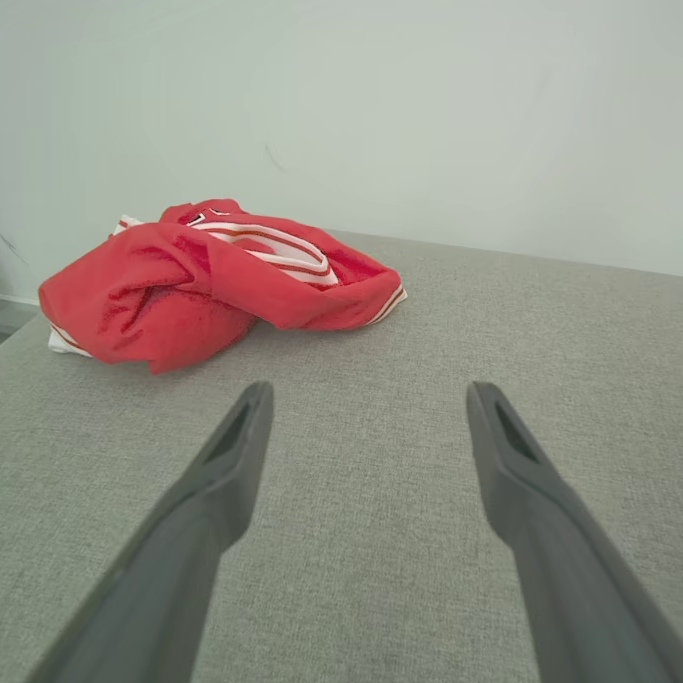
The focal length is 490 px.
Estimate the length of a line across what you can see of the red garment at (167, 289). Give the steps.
Actual size ~ 17.9 cm
Edge pixels: (47, 317), (348, 247)
Size in pixels = sqrt((348 - 47)**2 + (317 - 247)**2) = 309 px
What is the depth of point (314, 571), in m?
0.196
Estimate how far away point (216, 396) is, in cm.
26.4
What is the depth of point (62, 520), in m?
0.211
